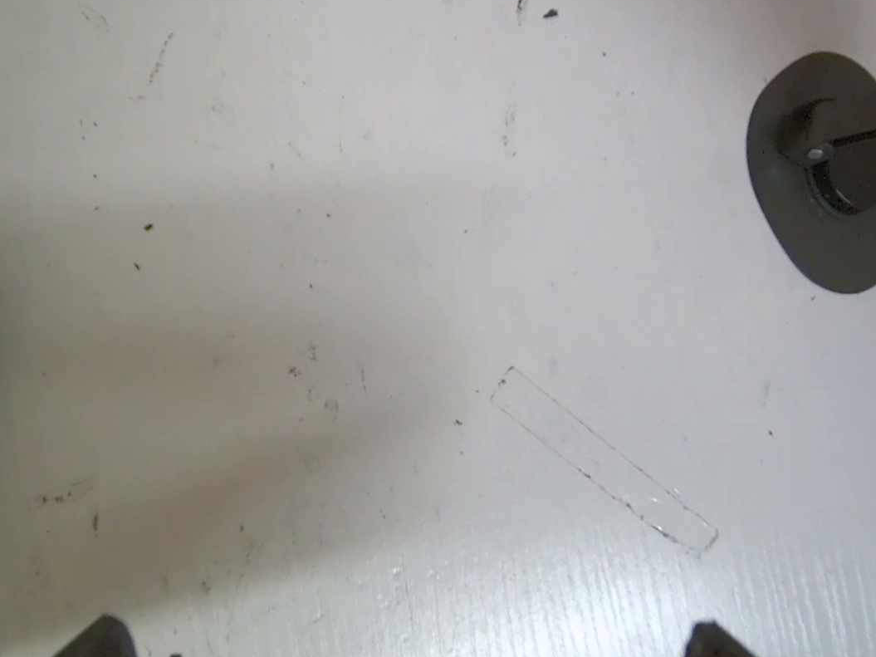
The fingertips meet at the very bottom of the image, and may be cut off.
Find the left/right offset of the stand located at <834, 173> relative to the tips of the gripper.
a. left: 16 cm
b. right: 16 cm
Answer: b. right: 16 cm
tcp to the stand located at <834, 173> along the approach axis, how far
a. 14 cm
b. 9 cm
Answer: a. 14 cm
In the wrist image, what vertical offset does the stand located at <834, 173> have from the end effector's pointing axis?
a. up: 5 cm
b. down: 5 cm
Answer: a. up: 5 cm
